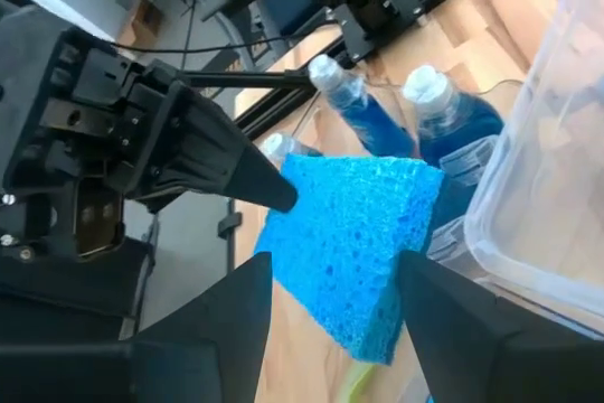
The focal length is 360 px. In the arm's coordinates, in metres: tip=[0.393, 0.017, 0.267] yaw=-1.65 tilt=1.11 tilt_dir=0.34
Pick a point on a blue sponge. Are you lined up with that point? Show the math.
Blue sponge: at (356, 219)
Going straight down, the gripper lands at: (381, 290)
Offset right in the picture ≈ -0.008 m
Offset up in the picture ≈ 0.032 m
Picture right, in the arm's axes = (cos(yaw), sin(yaw)) = (cos(-1.65), sin(-1.65)) = (-0.079, -0.997)
Picture up, in the arm's axes = (-sin(yaw), cos(yaw)) = (0.997, -0.079)
Move = offset right × picture right + offset up × picture up = -0.008 × (-0.079, -0.997) + 0.032 × (0.997, -0.079) = (0.033, 0.005) m
Target = tip + move = (0.393, 0.017) + (0.033, 0.005) = (0.426, 0.022) m
Length of the move = √(0.033² + 0.005²) = 0.033 m
Lined up (within 0.02 m)? 0.033 ≥ 0.02, so no
